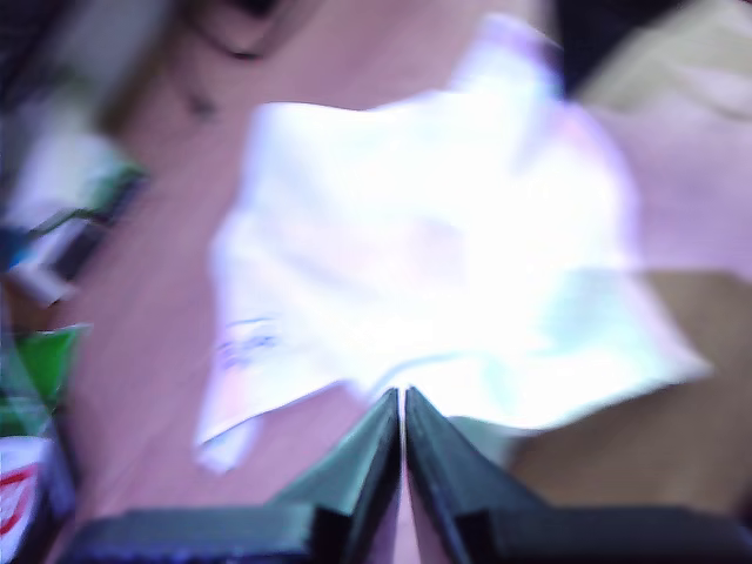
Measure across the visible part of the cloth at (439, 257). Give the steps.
Actual span ≈ 28.2 cm
Endpoints: (218, 345), (628, 182)
Apparent span = √((628 − 218)² + (345 − 182)²) = 441 px
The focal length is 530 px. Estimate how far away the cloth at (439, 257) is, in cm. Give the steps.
Distance from the camera = focal length × actual span ÷ apparent span = 530 × 28.2 ÷ 441 = 33.9 cm
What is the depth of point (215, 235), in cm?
41.8
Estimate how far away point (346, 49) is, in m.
0.396
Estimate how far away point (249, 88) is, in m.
0.445
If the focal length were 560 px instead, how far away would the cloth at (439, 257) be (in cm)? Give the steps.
Distance from the camera = focal length × actual span ÷ apparent span = 560 × 28.2 ÷ 441 = 35.8 cm
